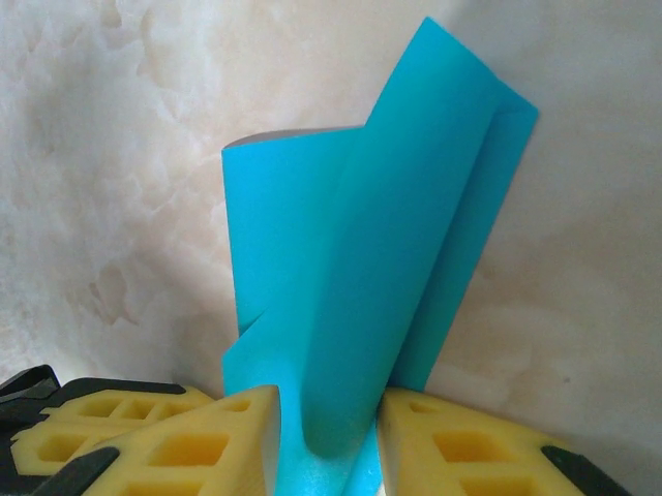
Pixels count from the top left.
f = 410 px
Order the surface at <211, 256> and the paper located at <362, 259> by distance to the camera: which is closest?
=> I'd say the paper located at <362, 259>.
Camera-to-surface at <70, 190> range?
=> The depth is 7.2 in.
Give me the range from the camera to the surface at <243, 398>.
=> I'd say 3.3 in.
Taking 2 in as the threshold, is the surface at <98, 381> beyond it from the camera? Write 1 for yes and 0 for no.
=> 1
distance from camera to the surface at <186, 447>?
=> Close to 2.8 in.
